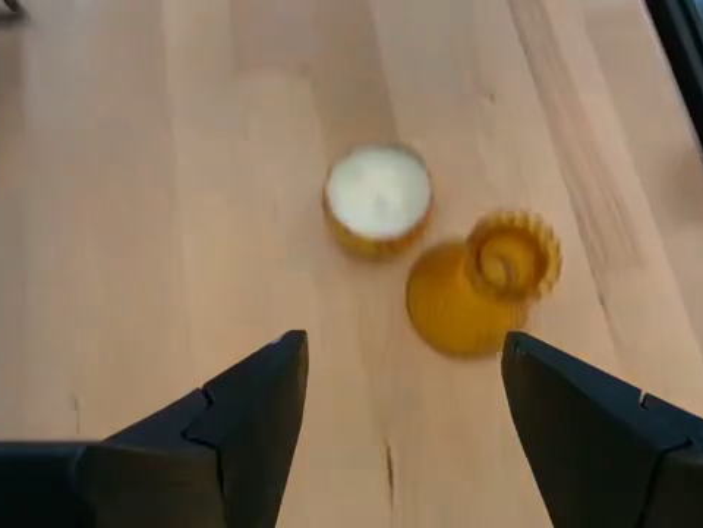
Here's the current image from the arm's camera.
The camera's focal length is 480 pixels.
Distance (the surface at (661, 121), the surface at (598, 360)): 6.4 in.
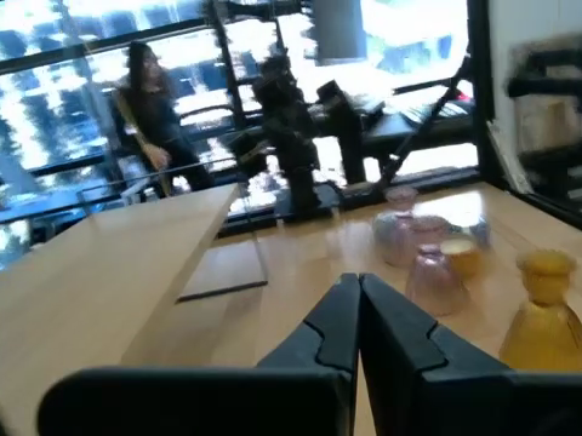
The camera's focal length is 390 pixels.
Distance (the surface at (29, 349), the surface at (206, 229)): 6.2 in.
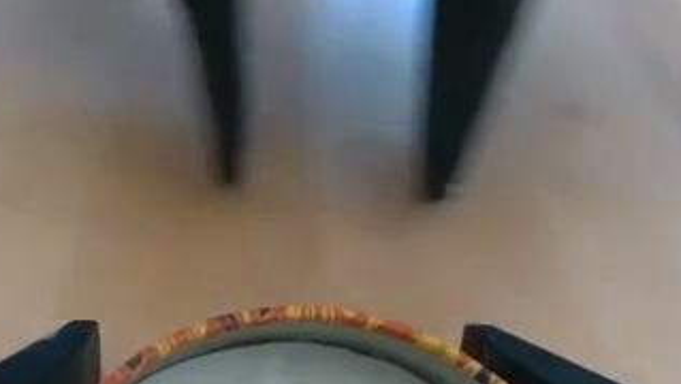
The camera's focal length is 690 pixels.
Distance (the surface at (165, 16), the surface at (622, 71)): 4.9 in.
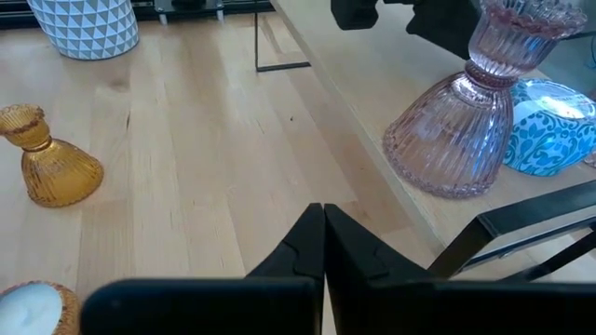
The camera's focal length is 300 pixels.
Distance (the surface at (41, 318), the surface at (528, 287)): 11.3 in.
